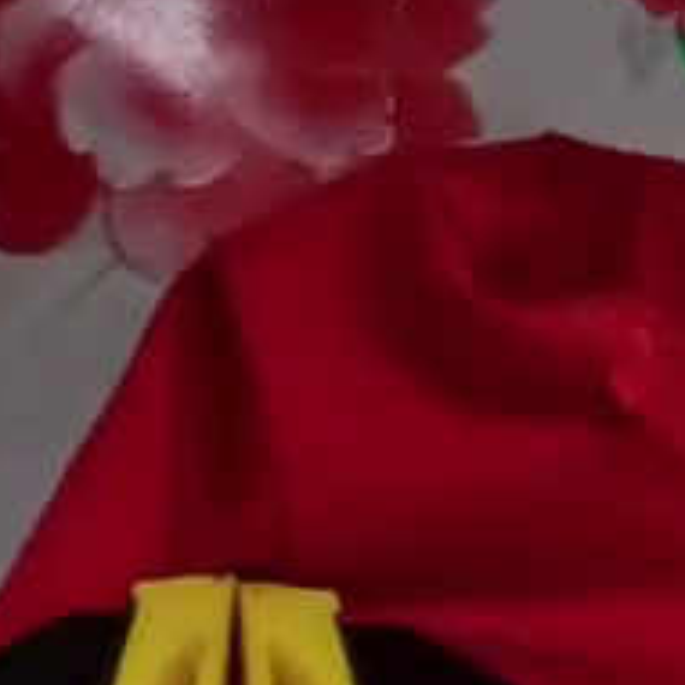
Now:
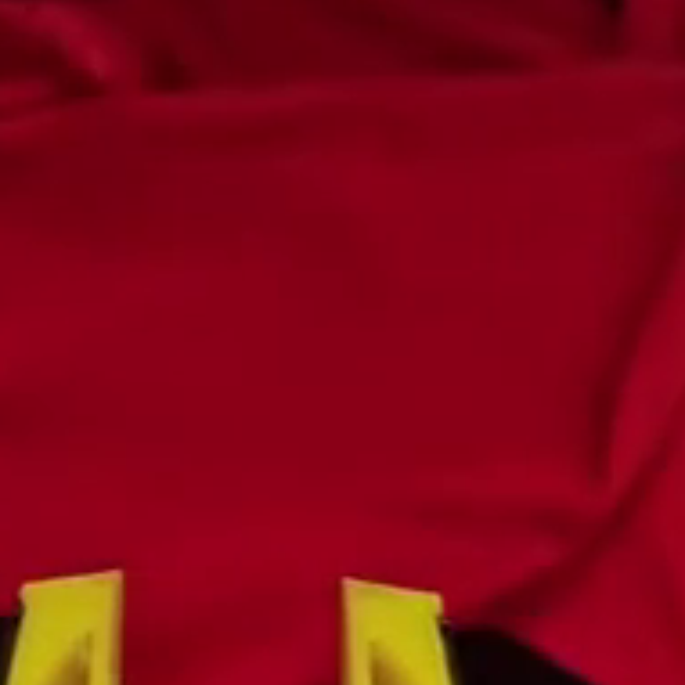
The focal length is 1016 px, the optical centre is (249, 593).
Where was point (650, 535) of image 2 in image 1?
out of view
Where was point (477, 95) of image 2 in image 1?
out of view
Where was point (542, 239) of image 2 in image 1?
out of view
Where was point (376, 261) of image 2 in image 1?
out of view
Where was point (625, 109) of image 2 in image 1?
out of view
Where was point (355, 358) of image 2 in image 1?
out of view
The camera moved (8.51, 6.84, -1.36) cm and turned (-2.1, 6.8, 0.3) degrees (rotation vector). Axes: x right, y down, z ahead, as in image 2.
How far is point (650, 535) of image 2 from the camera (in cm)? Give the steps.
In image 1: out of view, so can't triangulate
Depth by eye ≈ 22.4 cm
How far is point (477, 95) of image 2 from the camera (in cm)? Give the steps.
In image 1: out of view, so can't triangulate
Depth by eye ≈ 23.3 cm
